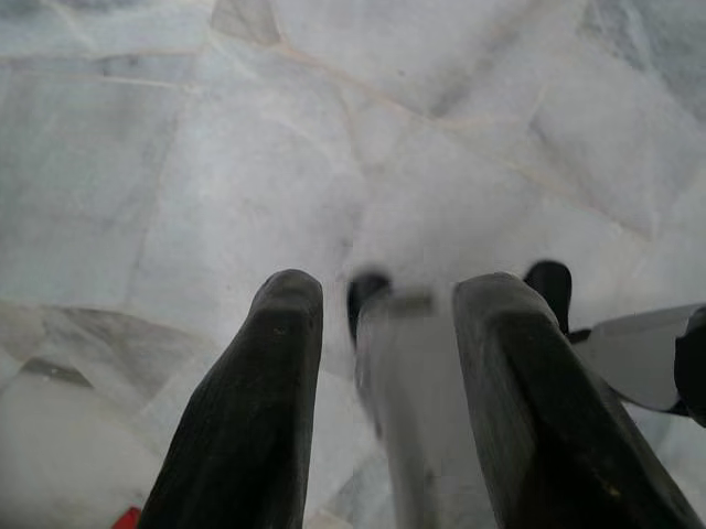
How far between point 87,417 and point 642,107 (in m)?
0.920

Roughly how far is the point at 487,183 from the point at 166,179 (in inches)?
17.70

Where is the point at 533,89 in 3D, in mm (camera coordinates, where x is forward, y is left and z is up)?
(627, -245, 245)

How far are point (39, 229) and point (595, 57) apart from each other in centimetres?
82.2

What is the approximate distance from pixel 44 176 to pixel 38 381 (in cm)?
29.5

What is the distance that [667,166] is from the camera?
649 mm

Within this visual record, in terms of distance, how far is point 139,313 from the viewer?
0.638m

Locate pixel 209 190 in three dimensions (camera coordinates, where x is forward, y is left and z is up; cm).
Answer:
(62.3, 20.9, 10.3)

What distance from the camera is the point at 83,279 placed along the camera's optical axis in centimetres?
63.4

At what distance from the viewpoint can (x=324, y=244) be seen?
0.630 metres

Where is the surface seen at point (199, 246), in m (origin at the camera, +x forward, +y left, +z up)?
(0.629, 0.225, 0.025)

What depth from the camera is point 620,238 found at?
650 millimetres

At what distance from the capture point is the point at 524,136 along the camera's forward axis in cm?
63.0

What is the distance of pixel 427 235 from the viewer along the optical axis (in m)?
0.633

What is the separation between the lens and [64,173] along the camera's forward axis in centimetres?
62.4

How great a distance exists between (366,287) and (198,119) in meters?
0.330

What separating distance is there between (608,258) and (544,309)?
0.660m

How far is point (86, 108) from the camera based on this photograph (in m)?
0.618
